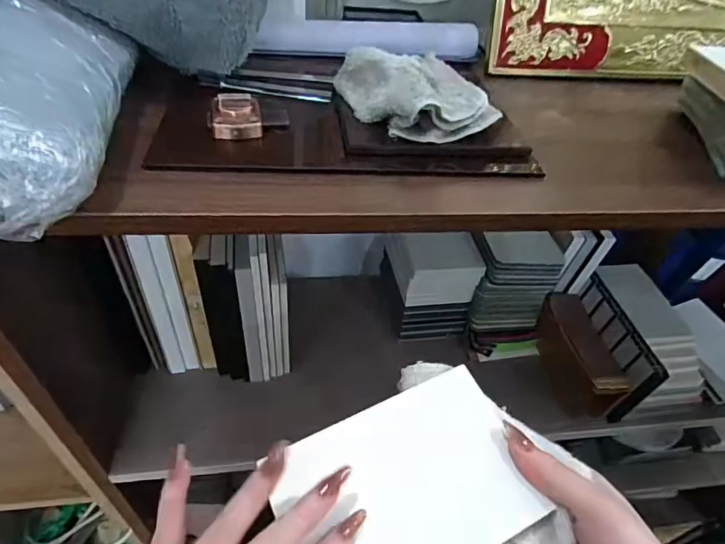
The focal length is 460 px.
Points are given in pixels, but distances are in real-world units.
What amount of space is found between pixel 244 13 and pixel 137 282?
11.86 inches

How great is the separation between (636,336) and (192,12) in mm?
600

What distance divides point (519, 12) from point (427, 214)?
0.292 metres

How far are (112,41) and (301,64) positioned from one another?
175 millimetres

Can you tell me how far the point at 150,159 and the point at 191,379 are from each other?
0.410 meters

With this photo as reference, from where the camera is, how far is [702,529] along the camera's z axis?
54.3cm

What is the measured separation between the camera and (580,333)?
62.4 centimetres

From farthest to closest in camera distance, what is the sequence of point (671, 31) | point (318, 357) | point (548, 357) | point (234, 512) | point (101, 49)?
point (318, 357)
point (548, 357)
point (671, 31)
point (101, 49)
point (234, 512)

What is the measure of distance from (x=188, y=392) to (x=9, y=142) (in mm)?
486

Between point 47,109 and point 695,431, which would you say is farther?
point 695,431

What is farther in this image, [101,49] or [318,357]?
[318,357]

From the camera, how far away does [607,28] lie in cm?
50.3

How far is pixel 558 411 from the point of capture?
0.617 m

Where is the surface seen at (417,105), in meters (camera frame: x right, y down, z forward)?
(0.040, -0.121, 0.335)

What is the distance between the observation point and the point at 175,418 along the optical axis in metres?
0.644

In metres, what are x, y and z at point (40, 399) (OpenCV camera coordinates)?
(-0.292, 0.116, 0.421)

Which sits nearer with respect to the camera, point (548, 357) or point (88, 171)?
point (88, 171)

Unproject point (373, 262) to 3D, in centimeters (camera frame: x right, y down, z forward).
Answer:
(1.8, -1.7, 77.9)

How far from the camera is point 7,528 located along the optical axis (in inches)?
28.22

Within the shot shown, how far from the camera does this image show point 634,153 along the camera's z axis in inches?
16.99

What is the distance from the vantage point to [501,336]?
2.184 feet

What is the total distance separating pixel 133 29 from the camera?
0.364 metres

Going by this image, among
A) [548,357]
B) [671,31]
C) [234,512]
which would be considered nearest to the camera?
[234,512]
